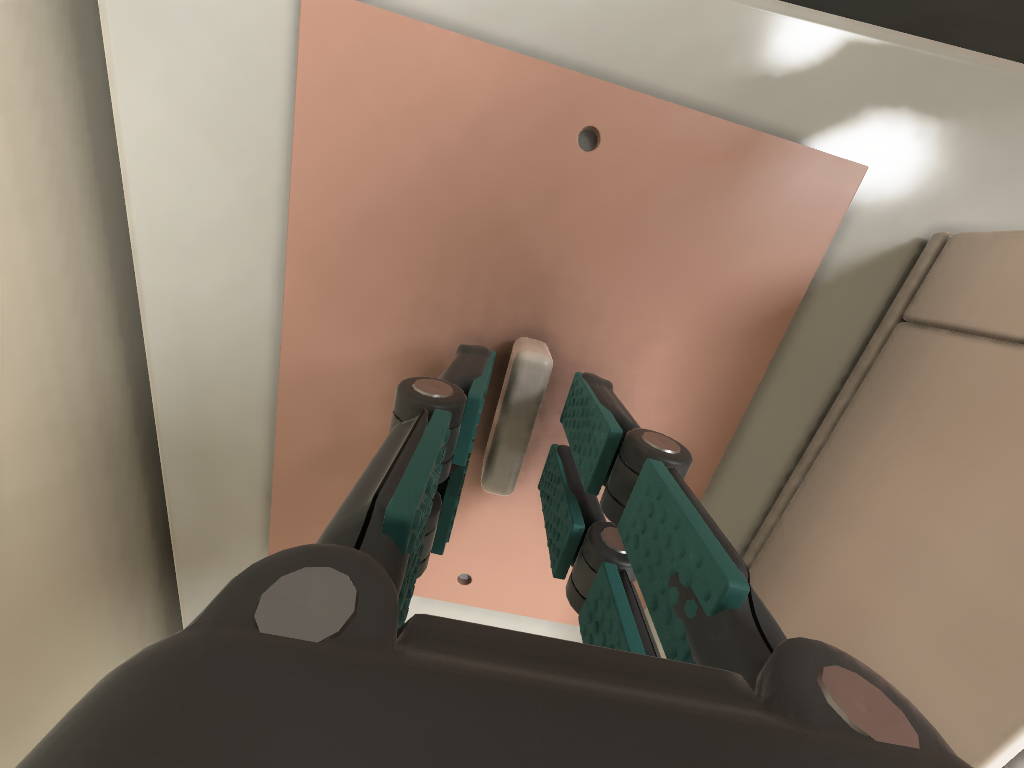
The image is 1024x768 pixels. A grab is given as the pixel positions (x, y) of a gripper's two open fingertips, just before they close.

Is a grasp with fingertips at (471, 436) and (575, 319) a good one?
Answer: No

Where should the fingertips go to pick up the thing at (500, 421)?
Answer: [[470, 397], [557, 417]]

